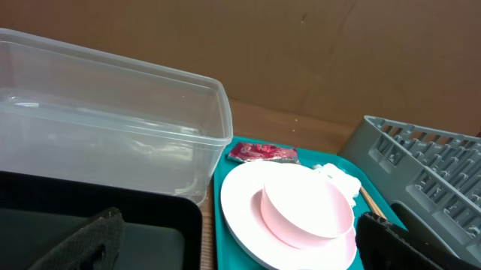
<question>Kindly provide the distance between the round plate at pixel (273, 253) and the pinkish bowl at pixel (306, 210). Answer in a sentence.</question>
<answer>Measured point to point, the round plate at pixel (273, 253) and the pinkish bowl at pixel (306, 210) are 10.0cm apart.</answer>
